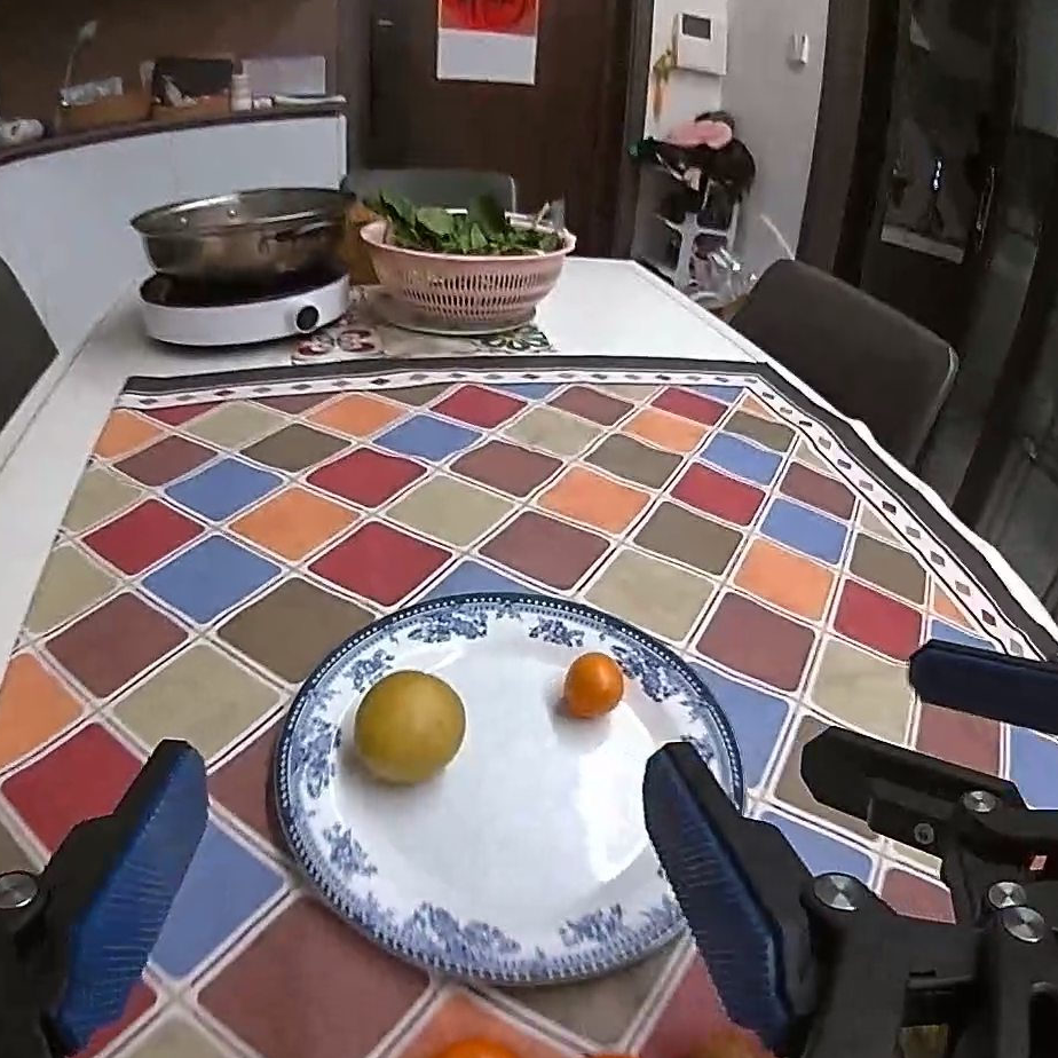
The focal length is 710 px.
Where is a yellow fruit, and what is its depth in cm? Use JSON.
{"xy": [408, 726], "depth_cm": 29.2}
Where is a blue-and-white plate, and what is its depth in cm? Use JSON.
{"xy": [526, 936], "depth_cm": 24.8}
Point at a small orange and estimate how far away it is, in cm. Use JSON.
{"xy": [594, 684], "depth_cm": 33.3}
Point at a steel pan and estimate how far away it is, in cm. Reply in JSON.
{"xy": [245, 271], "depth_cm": 68.5}
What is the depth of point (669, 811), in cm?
9.7
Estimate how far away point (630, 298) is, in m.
0.942
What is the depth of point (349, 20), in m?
1.585
